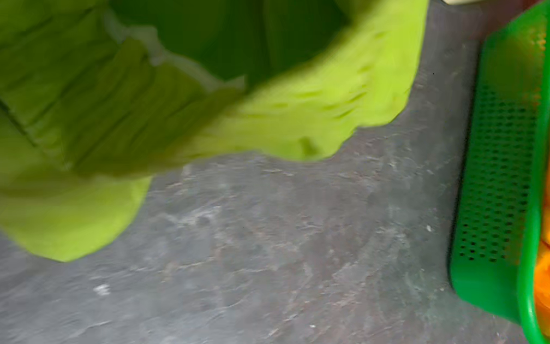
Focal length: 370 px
Taking depth into account, the spot at x=489, y=322 and the spot at x=30, y=312 are 45.3 cm apart.
The spot at x=405, y=273 has a depth from the camera of 33.3 cm.
Between the spot at x=489, y=224 and the spot at x=30, y=312, the one lying at greater depth is the spot at x=489, y=224.
The camera sees the spot at x=83, y=310 at a depth of 19.5 cm.
By my estimate, the spot at x=489, y=322 is 41.1 cm from the camera.
From the lens, the spot at x=443, y=185 is about 37.7 cm away.
The actual distance between the spot at x=83, y=310 and the spot at x=405, y=273 is close to 26.2 cm.
Measured point to point, the spot at x=266, y=267 and the spot at x=489, y=224 are 23.0 cm apart.
